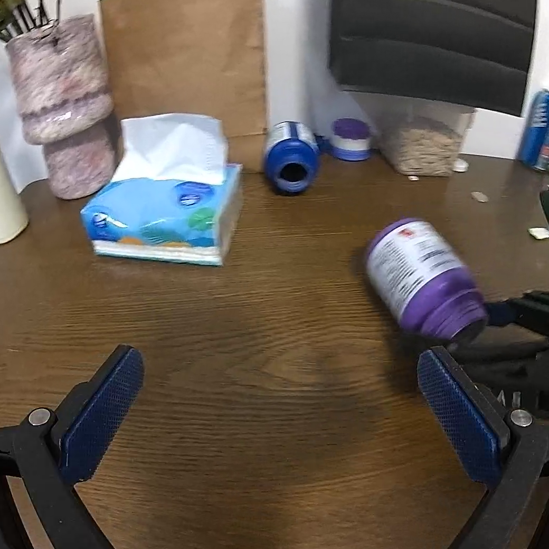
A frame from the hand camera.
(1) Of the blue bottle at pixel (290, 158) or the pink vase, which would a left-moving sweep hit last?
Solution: The pink vase
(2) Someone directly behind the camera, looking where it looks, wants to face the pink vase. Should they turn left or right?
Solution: Left
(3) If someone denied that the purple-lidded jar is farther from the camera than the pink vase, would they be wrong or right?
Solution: Wrong
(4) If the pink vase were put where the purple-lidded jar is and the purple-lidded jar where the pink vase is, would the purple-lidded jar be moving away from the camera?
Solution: No
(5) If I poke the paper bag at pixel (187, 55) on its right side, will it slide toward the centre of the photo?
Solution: No
